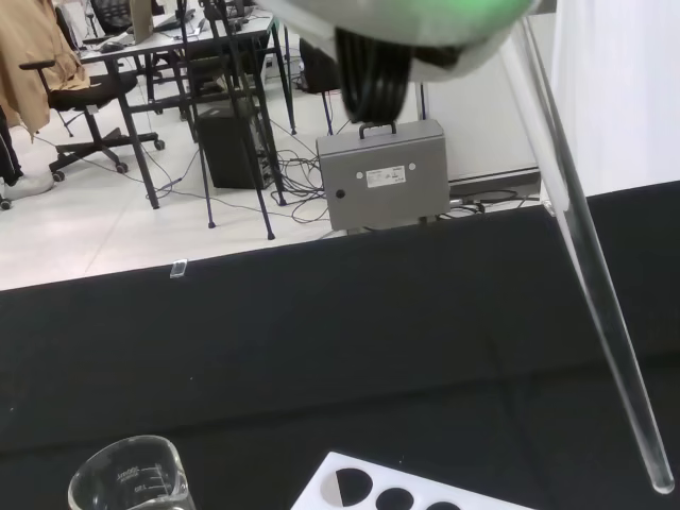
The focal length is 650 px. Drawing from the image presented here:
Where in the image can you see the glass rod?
(595, 276)

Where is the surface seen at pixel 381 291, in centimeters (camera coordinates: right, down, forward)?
(4.4, 4.1, 73.7)

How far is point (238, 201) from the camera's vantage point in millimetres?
3055

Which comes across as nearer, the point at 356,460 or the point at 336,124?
the point at 356,460

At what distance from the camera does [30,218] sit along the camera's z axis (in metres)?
3.25

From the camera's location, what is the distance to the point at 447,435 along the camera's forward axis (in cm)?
52.6

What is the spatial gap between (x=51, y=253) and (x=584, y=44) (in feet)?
7.42

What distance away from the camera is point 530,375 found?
1.883 ft

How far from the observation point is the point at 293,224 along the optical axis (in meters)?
2.75

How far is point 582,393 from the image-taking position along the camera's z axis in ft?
1.79

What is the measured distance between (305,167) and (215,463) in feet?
9.50

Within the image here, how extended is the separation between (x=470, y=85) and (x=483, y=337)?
6.566ft

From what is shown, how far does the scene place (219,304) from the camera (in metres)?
0.77

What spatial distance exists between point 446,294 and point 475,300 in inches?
1.29

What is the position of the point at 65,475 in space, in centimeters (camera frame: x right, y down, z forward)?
(-23.4, 18.5, 55.3)

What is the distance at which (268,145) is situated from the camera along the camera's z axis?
3.00 m

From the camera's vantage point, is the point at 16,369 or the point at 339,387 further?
the point at 16,369

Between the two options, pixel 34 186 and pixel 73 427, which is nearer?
pixel 73 427
